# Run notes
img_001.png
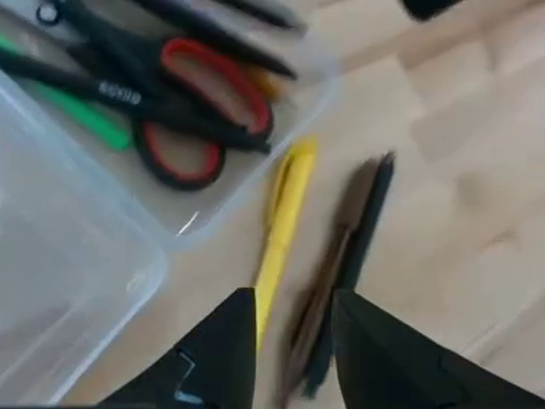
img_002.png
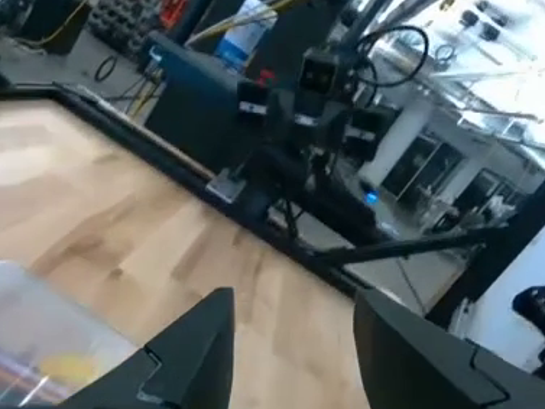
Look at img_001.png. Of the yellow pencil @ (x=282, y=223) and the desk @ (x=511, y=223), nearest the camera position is the yellow pencil.
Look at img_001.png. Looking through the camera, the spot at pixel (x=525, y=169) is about 32.2 centimeters away.
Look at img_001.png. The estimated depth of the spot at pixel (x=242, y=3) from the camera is 26.8 centimeters.
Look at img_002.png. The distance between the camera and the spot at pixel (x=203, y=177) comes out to 79.1 centimeters.
